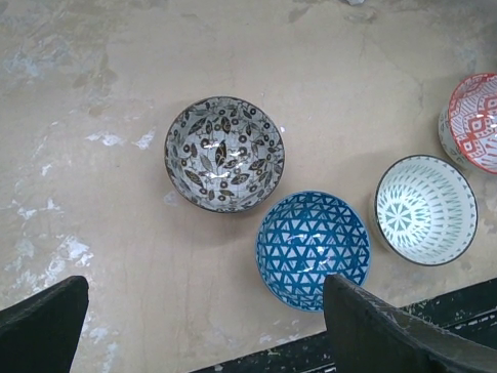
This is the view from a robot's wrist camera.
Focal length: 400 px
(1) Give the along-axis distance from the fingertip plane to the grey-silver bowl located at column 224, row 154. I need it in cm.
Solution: 26.2 cm.
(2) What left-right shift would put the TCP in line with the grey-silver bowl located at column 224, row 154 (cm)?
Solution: Right: 0.8 cm.
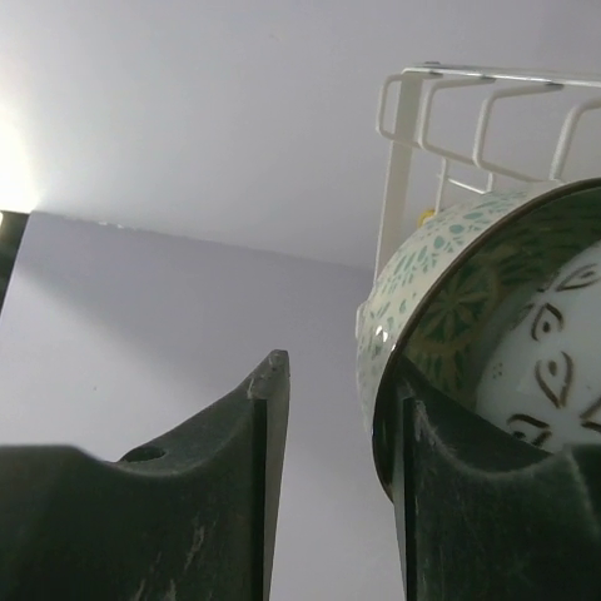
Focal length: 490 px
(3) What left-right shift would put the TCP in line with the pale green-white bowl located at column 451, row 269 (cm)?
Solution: Right: 2.8 cm.
